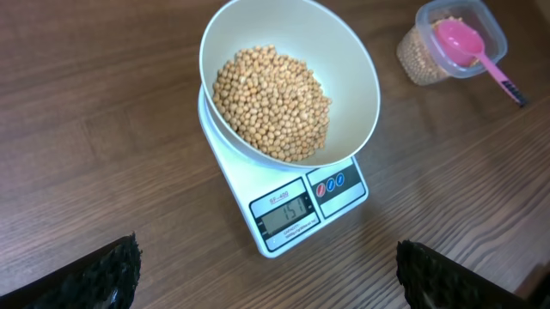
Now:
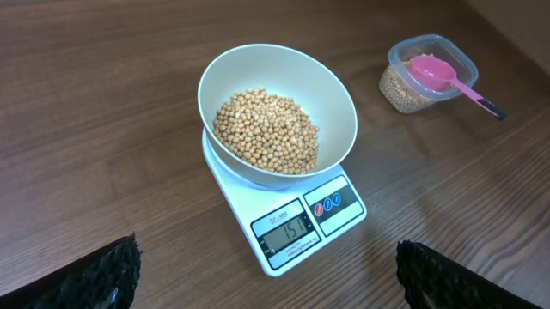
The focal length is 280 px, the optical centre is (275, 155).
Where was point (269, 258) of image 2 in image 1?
[266, 240]
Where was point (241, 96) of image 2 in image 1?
[247, 54]
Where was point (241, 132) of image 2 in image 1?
[245, 102]
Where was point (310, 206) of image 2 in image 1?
[312, 186]
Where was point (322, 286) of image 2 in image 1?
[316, 266]
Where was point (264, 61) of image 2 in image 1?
[278, 14]
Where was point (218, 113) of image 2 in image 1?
[220, 74]
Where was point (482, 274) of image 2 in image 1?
[464, 256]
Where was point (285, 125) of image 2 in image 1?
[296, 97]
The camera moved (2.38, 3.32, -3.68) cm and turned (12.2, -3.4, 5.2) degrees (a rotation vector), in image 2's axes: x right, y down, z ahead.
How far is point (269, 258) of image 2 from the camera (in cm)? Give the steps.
In image 1: (266, 240)
Lens distortion: small
Without the rotation = (266, 240) rotated by (-12.2, 3.4, -5.2) degrees = (294, 311)
Parallax in y = 311 − 258 = 53 px
Pixels from centre = 311 − 155 = 156 px
Depth = (focal length × move down − pixels from centre × move ahead) / parallax = (280 × 3.32 − 156 × (-3.68)) / 53 = (929.6 − (-574.08)) / 53 = 1503.68 / 53 = 28.4 cm
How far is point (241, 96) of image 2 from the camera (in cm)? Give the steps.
In image 1: (247, 54)
Lens distortion: small
Without the rotation = (247, 54) rotated by (-12.2, 3.4, -5.2) degrees = (259, 120)
Parallax in y = 120 − 96 = 24 px
Pixels from centre = 120 − 155 = -35 px
Depth = (focal length × move down − pixels from centre × move ahead) / parallax = (280 × 3.32 − (-35) × (-3.68)) / 24 = (929.6 − 128.8) / 24 = 800.8 / 24 = 33.4 cm
